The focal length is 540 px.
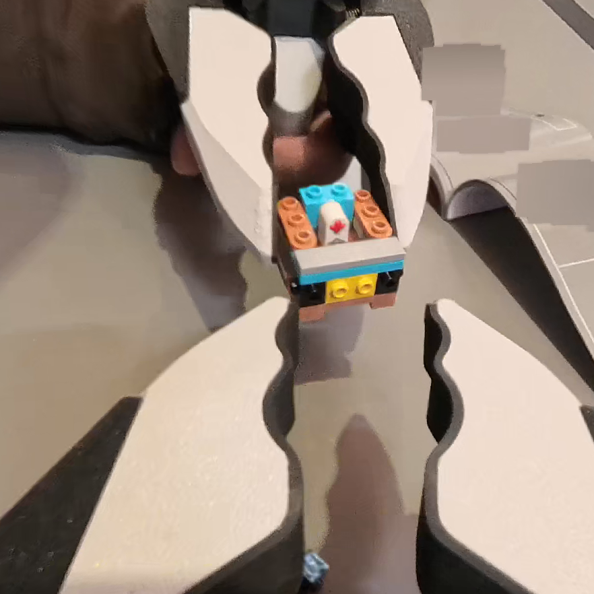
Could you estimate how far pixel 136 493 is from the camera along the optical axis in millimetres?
77

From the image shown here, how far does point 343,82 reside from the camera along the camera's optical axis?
0.628 ft

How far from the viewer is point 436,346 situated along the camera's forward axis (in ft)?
0.368

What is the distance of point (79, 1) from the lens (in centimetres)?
29.0

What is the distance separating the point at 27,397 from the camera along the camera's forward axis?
0.666 feet

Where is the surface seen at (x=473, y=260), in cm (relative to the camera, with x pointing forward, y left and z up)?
(27.8, -9.6, 1.8)

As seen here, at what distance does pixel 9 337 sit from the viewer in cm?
22.1

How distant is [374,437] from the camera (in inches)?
7.80

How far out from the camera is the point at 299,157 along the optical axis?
0.236 meters

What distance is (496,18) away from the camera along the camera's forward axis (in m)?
0.553
